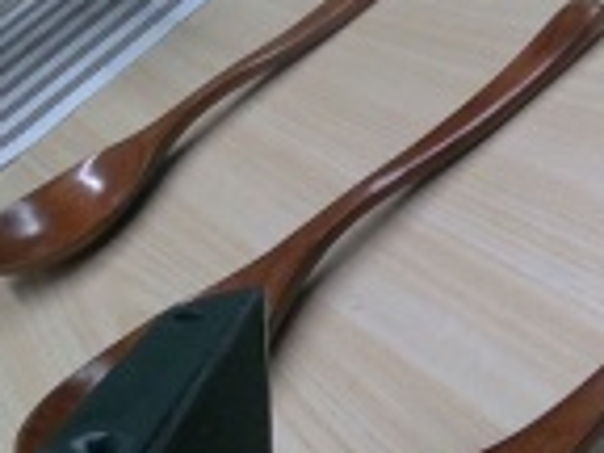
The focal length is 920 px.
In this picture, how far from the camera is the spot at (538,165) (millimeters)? 221 mm
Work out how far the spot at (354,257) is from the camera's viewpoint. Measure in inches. 9.1 in
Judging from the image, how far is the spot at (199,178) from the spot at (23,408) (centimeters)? 8.6 cm
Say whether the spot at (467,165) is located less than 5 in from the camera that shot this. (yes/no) no
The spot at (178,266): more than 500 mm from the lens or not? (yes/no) no
